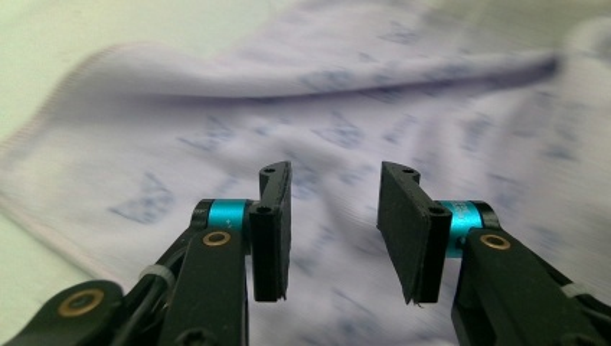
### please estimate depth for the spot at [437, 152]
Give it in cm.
I'd say 19.3 cm.

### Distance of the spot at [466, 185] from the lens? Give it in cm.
18.1 cm from the camera.

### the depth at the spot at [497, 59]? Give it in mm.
I'd say 234 mm.

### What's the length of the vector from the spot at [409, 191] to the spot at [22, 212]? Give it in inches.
It's about 7.5 in.

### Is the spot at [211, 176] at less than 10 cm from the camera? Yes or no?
No.

